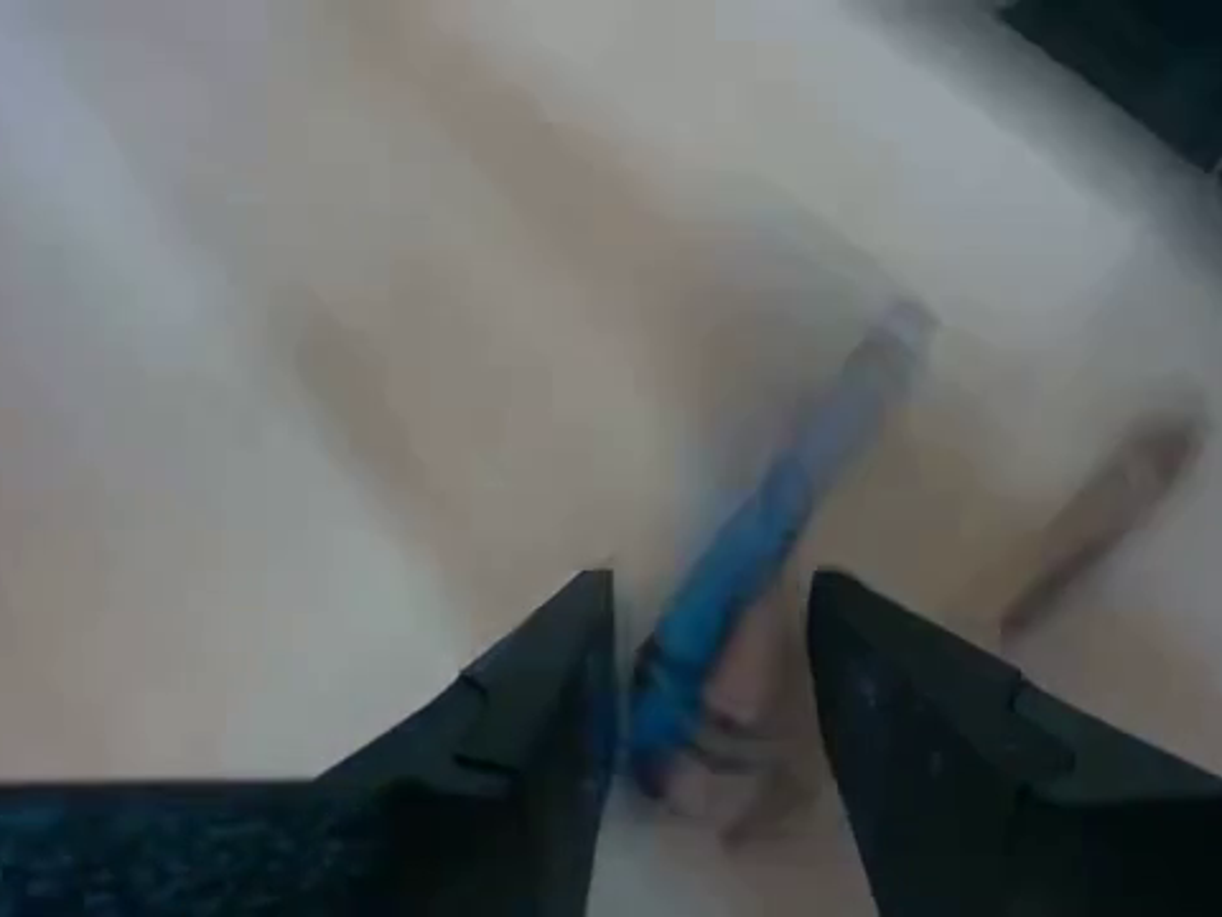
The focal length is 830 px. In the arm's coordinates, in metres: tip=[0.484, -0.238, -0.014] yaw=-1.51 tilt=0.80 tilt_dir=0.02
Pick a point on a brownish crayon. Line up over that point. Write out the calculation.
Brownish crayon: at (1108, 518)
Going straight down, the gripper lands at: (717, 610)
Gap right in the picture ≈ 0.049 m
Gap up in the picture ≈ 0.008 m
Picture right, in the arm's axes = (cos(yaw), sin(yaw)) = (cos(-1.51), sin(-1.51)) = (0.061, -0.998)
Picture up, in the arm's axes = (-sin(yaw), cos(yaw)) = (0.998, 0.061)
Move = gap right * picture right + gap up * picture up = 0.049 * (0.061, -0.998) + 0.008 * (0.998, 0.061) = (0.011, -0.048) m
Target = tip + move = (0.484, -0.238) + (0.011, -0.048) = (0.495, -0.286) m
Length of the move = sqrt(0.011^2 + (-0.048)^2) = 0.049 m
Lined up before moving (within 0.02 m)? 0.049 >= 0.02, so no
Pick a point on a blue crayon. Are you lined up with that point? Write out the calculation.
Blue crayon: at (767, 533)
Going straight down, the gripper lands at: (717, 610)
Gap right in the picture ≈ 0.005 m
Gap up in the picture ≈ 0.006 m
Picture right, in the arm's axes = (cos(yaw), sin(yaw)) = (cos(-1.51), sin(-1.51)) = (0.061, -0.998)
Picture up, in the arm's axes = (-sin(yaw), cos(yaw)) = (0.998, 0.061)
Move = gap right * picture right + gap up * picture up = 0.005 * (0.061, -0.998) + 0.006 * (0.998, 0.061) = (0.006, -0.005) m
Target = tip + move = (0.484, -0.238) + (0.006, -0.005) = (0.490, -0.243) m
Length of the move = sqrt(0.006^2 + (-0.005)^2) = 0.008 m
Lined up (within 0.02 m)? 0.008 < 0.02, so yes
